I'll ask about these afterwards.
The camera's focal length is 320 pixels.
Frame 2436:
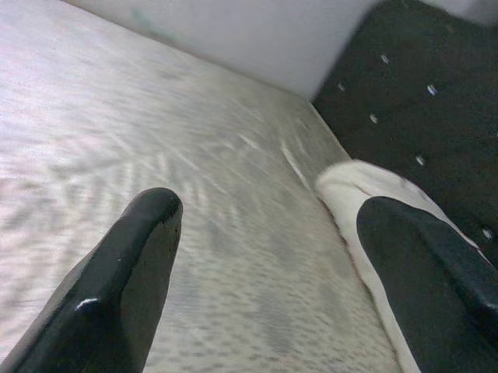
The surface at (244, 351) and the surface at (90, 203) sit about 34 centimetres from each other.
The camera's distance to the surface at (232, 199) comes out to 70 centimetres.
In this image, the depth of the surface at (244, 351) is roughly 45 centimetres.
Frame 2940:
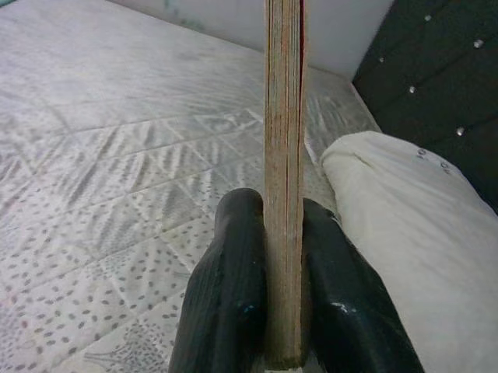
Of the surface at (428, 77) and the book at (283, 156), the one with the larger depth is the surface at (428, 77).
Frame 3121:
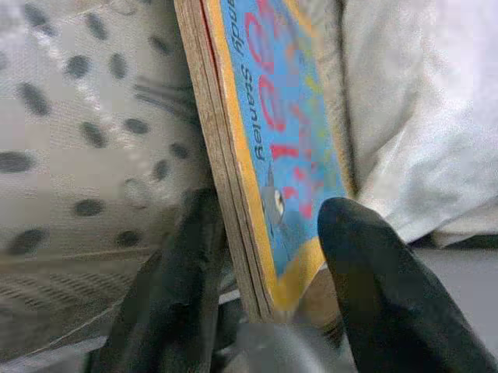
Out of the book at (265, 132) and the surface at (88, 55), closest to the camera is the surface at (88, 55).
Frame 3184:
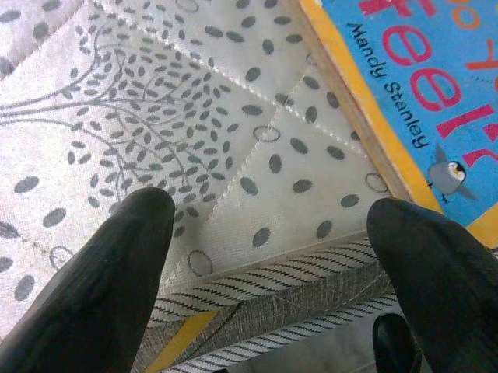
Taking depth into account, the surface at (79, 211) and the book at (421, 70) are 16 centimetres apart.
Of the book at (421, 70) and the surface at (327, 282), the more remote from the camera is the book at (421, 70).
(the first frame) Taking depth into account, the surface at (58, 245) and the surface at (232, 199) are 35 centimetres apart.
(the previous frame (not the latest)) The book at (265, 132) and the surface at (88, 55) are 6 centimetres apart.
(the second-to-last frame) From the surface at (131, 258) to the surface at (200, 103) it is 5 centimetres.
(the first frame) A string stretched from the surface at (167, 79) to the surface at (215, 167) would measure 43 centimetres.
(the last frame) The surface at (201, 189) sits 12 centimetres from the camera.
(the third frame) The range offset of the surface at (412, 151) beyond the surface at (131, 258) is 17 centimetres.
